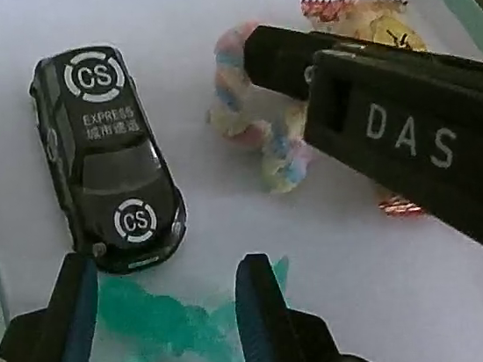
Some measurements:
1. Depth reading at the black toy car @ (x=122, y=204) (inches)?
5.6 inches
2. How wide is the black toy car @ (x=122, y=204), so I know how far to open the claw (inches)?
1.2 inches
3. Actual length of the black toy car @ (x=122, y=204), please. Measure in inches.
2.6 inches
